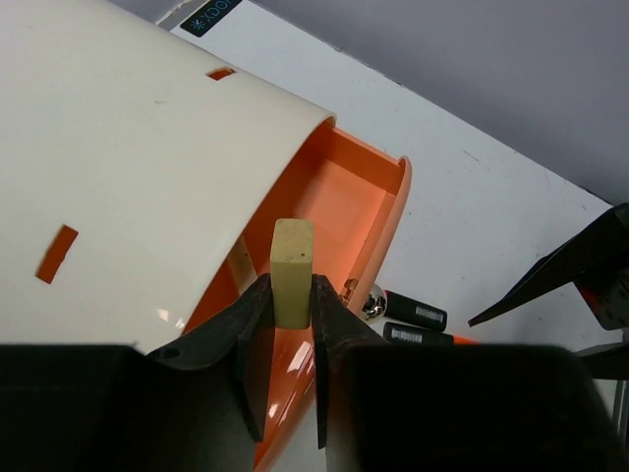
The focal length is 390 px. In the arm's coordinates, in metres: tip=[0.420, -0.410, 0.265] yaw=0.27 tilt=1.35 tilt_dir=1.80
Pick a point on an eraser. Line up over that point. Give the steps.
Eraser: pixel (292, 258)
Spot straight below the gripper: (293, 283)
Offset right in the picture ≈ -0.005 m
Offset up in the picture ≈ -0.002 m
Picture right, in the arm's axes = (cos(yaw), sin(yaw)) = (cos(0.27), sin(0.27)) = (0.964, 0.267)
Picture up, in the arm's axes = (-sin(yaw), cos(yaw)) = (-0.267, 0.964)
Move = offset right · picture right + offset up · picture up = -0.005 · (0.964, 0.267) + (-0.002) · (-0.267, 0.964) = (-0.004, -0.003) m
Goal = tip + move = (0.420, -0.410) + (-0.004, -0.003) = (0.416, -0.413) m
Length of the move = √((-0.004)² + (-0.003)²) = 0.005 m
Lined up before the move (within 0.02 m)? 0.005 < 0.02, so yes
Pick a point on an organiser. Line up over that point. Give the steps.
Organiser: pixel (129, 147)
Spot straight below the gripper: (293, 283)
Offset right in the picture ≈ -0.068 m
Offset up in the picture ≈ 0.049 m
Picture right, in the arm's axes = (cos(yaw), sin(yaw)) = (cos(0.27), sin(0.27)) = (0.964, 0.267)
Picture up, in the arm's axes = (-sin(yaw), cos(yaw)) = (-0.267, 0.964)
Move = offset right · picture right + offset up · picture up = -0.068 · (0.964, 0.267) + 0.049 · (-0.267, 0.964) = (-0.079, 0.029) m
Goal = tip + move = (0.420, -0.410) + (-0.079, 0.029) = (0.341, -0.381) m
Length of the move = √((-0.079)² + 0.029²) = 0.084 m
Lined up before the move (within 0.02 m)? 0.084 ≥ 0.02, so no
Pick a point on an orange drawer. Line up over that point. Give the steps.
Orange drawer: pixel (346, 193)
Spot straight below the gripper: (293, 283)
Offset right in the picture ≈ 0.044 m
Offset up in the picture ≈ 0.088 m
Picture right, in the arm's axes = (cos(yaw), sin(yaw)) = (cos(0.27), sin(0.27)) = (0.964, 0.267)
Picture up, in the arm's axes = (-sin(yaw), cos(yaw)) = (-0.267, 0.964)
Move = offset right · picture right + offset up · picture up = 0.044 · (0.964, 0.267) + 0.088 · (-0.267, 0.964) = (0.019, 0.097) m
Goal = tip + move = (0.420, -0.410) + (0.019, 0.097) = (0.439, -0.313) m
Length of the move = √(0.019² + 0.097²) = 0.099 m
Lined up before the move (within 0.02 m)? 0.099 ≥ 0.02, so no
